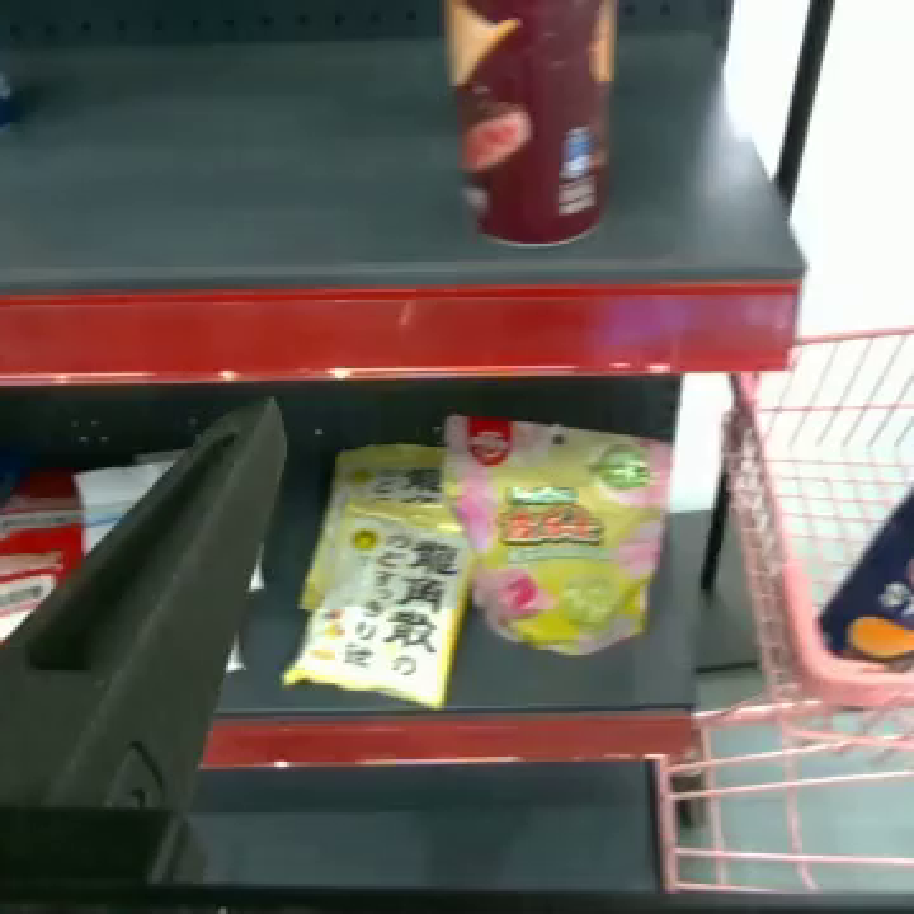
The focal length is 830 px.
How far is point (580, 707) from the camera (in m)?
0.68
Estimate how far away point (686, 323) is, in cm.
36.9
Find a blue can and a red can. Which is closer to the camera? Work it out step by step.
Blue can: pixel (902, 597), depth ≈ 47.5 cm
Red can: pixel (529, 46), depth ≈ 31.3 cm
Compare the depths: 31.3 < 47.5
Closer to the camera: red can
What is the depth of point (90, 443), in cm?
84.7
